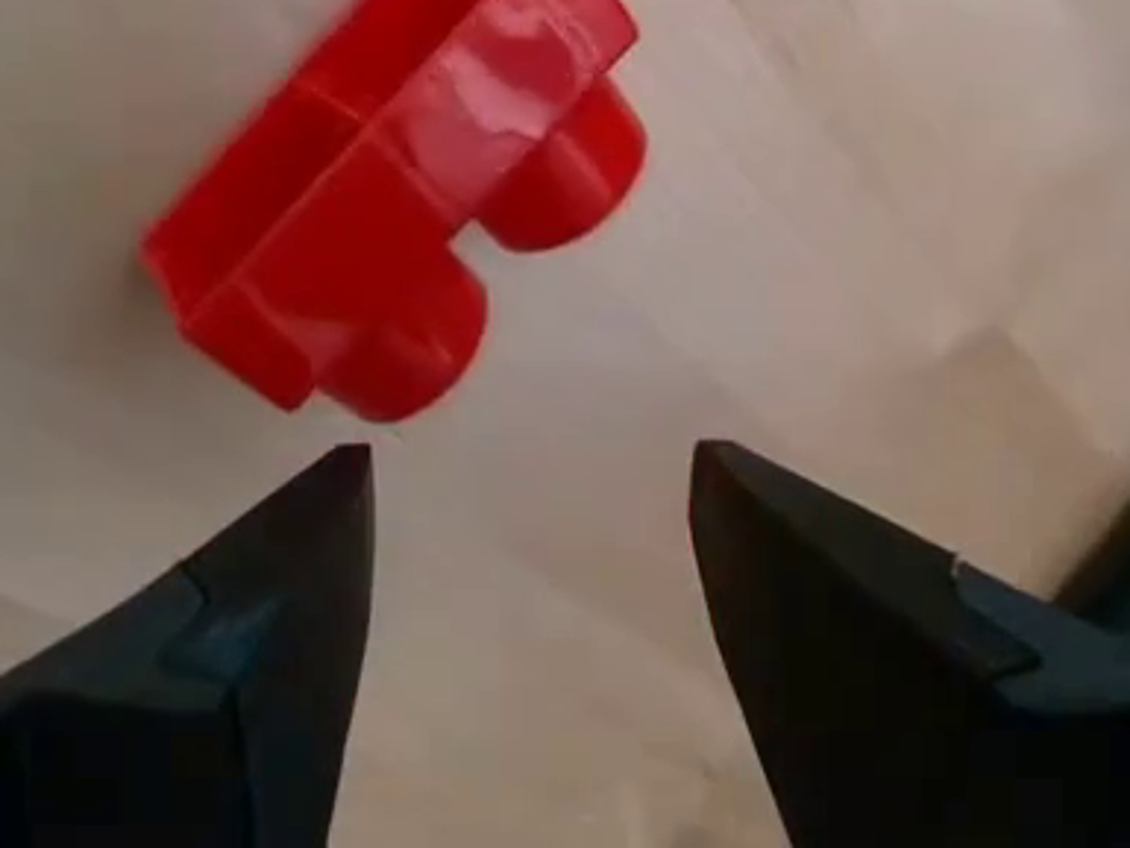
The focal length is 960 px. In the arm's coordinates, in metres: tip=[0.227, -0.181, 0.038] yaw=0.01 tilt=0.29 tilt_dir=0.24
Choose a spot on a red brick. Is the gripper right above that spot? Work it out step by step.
Red brick: at (394, 159)
Spot straight below the gripper: (457, 404)
Offset right in the image ≈ -0.010 m
Offset up in the image ≈ 0.035 m
Image right, in the arm's axes = (cos(yaw), sin(yaw)) = (cos(0.01), sin(0.01)) = (1.000, 0.010)
Image up, in the arm's axes = (-sin(yaw), cos(yaw)) = (-0.010, 1.000)
Move = offset right · image right + offset up · image up = -0.010 · (1.000, 0.010) + 0.035 · (-0.010, 1.000) = (-0.010, 0.035) m
Goal = tip + move = (0.227, -0.181) + (-0.010, 0.035) = (0.217, -0.146) m
Distance to move = √((-0.010)² + 0.035²) = 0.036 m
Lined up (within 0.02 m)? 0.036 ≥ 0.02, so no
